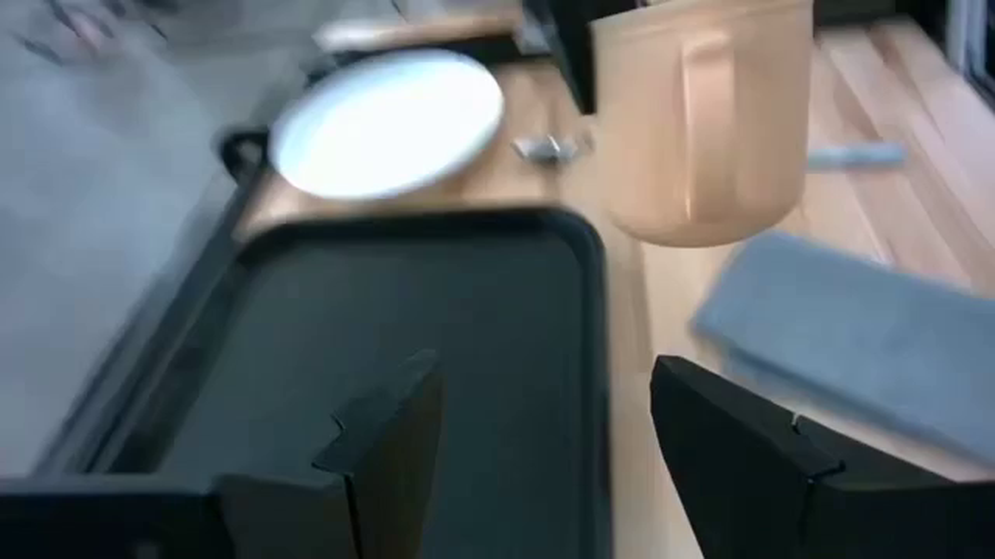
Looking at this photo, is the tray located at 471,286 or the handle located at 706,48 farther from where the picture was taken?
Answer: The more distant is the tray.
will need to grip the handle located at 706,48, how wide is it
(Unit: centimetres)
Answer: Something like 1.6 cm.
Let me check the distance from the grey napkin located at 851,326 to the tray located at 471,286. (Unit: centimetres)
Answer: About 27.1 cm, straight-line.
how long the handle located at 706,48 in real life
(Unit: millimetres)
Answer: It's 60 mm long.
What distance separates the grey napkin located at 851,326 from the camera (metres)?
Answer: Around 0.335 m.
